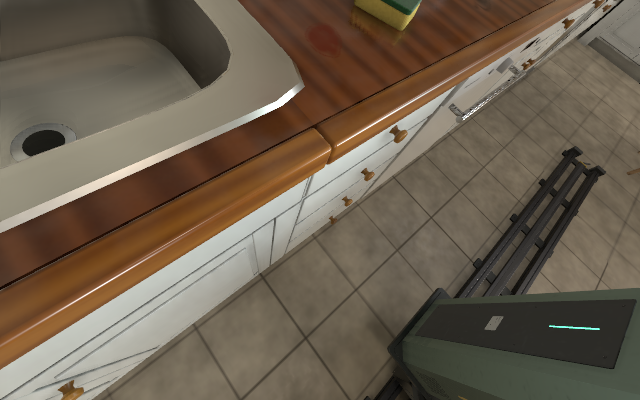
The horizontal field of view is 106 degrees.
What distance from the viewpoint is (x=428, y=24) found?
1.396 ft

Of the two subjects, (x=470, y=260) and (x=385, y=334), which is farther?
(x=470, y=260)

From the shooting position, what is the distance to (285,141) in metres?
0.27

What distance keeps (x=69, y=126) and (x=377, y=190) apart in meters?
1.23

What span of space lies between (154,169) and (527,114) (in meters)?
2.61

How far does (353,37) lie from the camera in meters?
0.37

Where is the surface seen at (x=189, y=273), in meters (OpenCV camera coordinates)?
(-0.210, 0.118, 0.393)

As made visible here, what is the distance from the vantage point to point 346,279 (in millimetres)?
1147

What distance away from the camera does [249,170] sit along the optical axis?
243 millimetres

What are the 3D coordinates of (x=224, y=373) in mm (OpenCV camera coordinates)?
(-357, 649, 915)

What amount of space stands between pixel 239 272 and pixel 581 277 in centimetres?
192.2

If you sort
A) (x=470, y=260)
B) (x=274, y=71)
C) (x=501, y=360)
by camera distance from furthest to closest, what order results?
1. (x=470, y=260)
2. (x=501, y=360)
3. (x=274, y=71)

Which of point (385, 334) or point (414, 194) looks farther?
point (414, 194)

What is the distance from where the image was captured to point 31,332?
6.62 inches

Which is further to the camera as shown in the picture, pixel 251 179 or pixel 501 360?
pixel 501 360

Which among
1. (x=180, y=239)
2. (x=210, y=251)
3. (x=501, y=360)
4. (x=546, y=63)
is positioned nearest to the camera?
(x=180, y=239)

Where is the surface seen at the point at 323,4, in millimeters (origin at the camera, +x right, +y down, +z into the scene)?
(6, -308, 385)

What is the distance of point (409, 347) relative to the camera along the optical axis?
31.30 inches

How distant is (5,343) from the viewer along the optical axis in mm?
160

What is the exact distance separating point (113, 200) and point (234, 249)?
264mm

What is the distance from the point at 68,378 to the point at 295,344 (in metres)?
0.72

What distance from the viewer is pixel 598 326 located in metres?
0.41

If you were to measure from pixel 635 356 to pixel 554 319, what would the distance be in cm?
14.3
